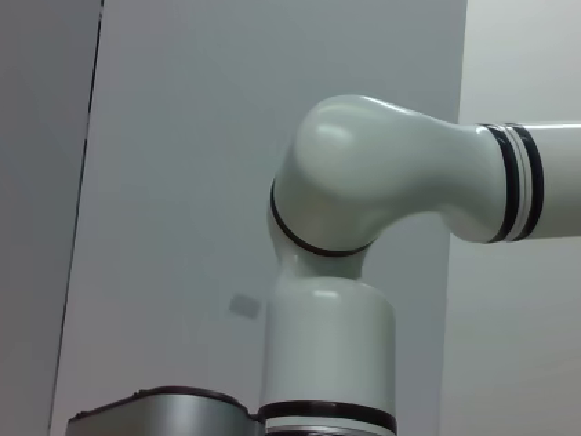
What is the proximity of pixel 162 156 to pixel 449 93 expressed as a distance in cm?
31.0

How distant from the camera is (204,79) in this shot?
908 mm

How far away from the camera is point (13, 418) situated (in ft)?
2.684

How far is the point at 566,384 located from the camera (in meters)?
2.404

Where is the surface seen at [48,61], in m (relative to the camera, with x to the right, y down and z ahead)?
(-0.242, -0.157, 0.831)

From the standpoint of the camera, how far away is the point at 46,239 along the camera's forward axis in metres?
0.854

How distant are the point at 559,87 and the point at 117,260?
1.688 metres

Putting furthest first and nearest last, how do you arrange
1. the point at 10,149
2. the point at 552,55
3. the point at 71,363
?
the point at 552,55
the point at 71,363
the point at 10,149

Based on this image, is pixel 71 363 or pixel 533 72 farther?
pixel 533 72

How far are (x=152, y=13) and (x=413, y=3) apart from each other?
0.934 ft

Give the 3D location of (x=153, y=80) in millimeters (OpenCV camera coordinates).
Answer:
(-151, -152, 917)

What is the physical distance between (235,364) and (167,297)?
0.101 m

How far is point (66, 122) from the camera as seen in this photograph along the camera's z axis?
0.879 meters

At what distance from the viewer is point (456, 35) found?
2.854 feet

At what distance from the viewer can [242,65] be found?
903mm

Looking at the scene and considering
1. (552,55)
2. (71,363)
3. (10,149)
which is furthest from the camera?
(552,55)

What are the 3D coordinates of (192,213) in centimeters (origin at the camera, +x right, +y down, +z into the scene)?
(-10.5, -0.5, 89.5)

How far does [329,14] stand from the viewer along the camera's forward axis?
893 mm

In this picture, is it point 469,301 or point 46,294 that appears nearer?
point 46,294

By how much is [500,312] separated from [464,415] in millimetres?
309

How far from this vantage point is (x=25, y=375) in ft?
2.734

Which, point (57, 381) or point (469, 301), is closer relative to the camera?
point (57, 381)

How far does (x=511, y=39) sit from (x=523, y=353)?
0.875 m
